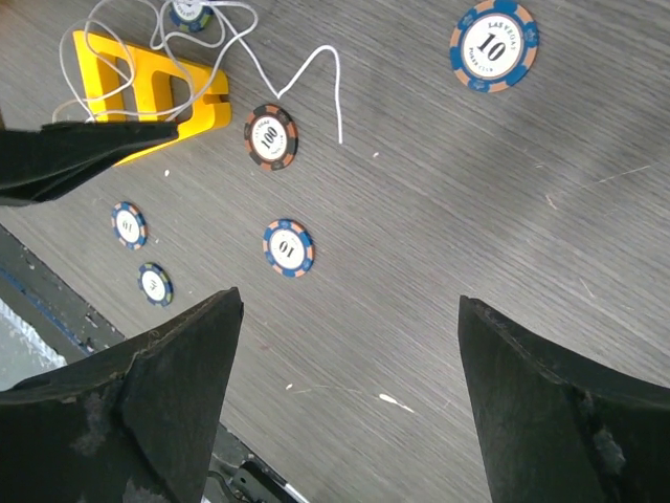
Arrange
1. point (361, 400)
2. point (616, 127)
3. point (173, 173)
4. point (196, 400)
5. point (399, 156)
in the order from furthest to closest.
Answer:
1. point (173, 173)
2. point (361, 400)
3. point (399, 156)
4. point (616, 127)
5. point (196, 400)

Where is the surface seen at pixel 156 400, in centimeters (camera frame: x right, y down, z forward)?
(-3.5, 2.9, 9.0)

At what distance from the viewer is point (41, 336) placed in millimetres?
529

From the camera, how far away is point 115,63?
33.2 centimetres

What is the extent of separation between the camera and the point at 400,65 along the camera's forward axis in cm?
23.3

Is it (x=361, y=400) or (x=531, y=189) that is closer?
(x=531, y=189)

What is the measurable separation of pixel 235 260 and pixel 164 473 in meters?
0.25

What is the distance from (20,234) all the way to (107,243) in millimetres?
145

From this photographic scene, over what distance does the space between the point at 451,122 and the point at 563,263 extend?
92mm

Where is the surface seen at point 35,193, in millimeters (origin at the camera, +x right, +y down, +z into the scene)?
(-139, -27, 215)

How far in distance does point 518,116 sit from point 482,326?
0.442 feet

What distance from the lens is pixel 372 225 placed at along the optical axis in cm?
27.2

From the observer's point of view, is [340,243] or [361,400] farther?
[361,400]

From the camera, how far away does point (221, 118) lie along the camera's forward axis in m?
0.29

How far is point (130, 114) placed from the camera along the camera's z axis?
1.129ft

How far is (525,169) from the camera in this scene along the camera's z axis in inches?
8.59

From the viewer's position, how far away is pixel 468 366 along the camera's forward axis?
0.14 meters
